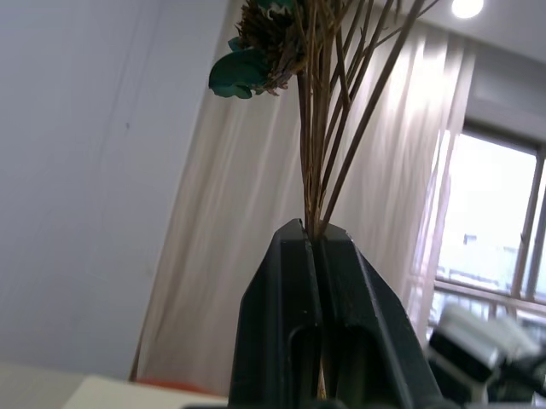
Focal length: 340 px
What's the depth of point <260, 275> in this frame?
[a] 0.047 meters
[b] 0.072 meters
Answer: b
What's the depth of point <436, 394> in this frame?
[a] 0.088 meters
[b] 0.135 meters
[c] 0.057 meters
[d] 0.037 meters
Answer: c
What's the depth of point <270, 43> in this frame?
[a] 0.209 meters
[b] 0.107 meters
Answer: b
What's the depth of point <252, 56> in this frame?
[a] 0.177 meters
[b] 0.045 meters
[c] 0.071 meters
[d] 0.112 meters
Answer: d
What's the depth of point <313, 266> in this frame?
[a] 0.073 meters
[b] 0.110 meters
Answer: a
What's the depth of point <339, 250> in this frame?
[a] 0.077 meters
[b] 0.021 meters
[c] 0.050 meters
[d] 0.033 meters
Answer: a
